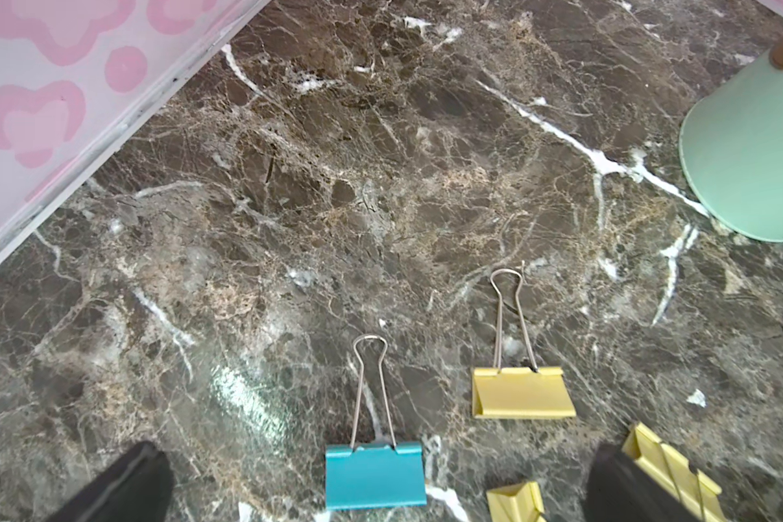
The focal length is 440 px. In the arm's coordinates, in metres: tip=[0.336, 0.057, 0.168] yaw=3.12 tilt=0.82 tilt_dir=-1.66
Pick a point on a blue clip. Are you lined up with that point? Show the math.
Blue clip: pixel (372, 472)
Going straight down, the gripper lands at: (353, 419)
Gap right in the image ≈ 0.010 m
Gap up in the image ≈ -0.023 m
Image right, in the arm's axes = (cos(yaw), sin(yaw)) = (cos(3.12), sin(3.12)) = (-1.000, 0.022)
Image up, in the arm's axes = (-sin(yaw), cos(yaw)) = (-0.022, -1.000)
Move = gap right * image right + gap up * image up = 0.010 * (-1.000, 0.022) + (-0.023) * (-0.022, -1.000) = (-0.009, 0.023) m
Target = tip + move = (0.336, 0.057) + (-0.009, 0.023) = (0.327, 0.080) m
Length of the move = sqrt((-0.009)^2 + 0.023^2) = 0.025 m
Lined up (within 0.02 m)? 0.025 >= 0.02, so no
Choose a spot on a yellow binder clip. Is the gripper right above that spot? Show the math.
Yellow binder clip: pixel (515, 393)
Going straight down, the gripper lands at: (353, 419)
Gap right in the image ≈ 0.089 m
Gap up in the image ≈ 0.012 m
Image right, in the arm's axes = (cos(yaw), sin(yaw)) = (cos(3.12), sin(3.12)) = (-1.000, 0.022)
Image up, in the arm's axes = (-sin(yaw), cos(yaw)) = (-0.022, -1.000)
Move = gap right * image right + gap up * image up = 0.089 * (-1.000, 0.022) + 0.012 * (-0.022, -1.000) = (-0.089, -0.010) m
Target = tip + move = (0.336, 0.057) + (-0.089, -0.010) = (0.247, 0.047) m
Length of the move = sqrt((-0.089)^2 + (-0.010)^2) = 0.090 m
Lined up (within 0.02 m)? 0.090 >= 0.02, so no
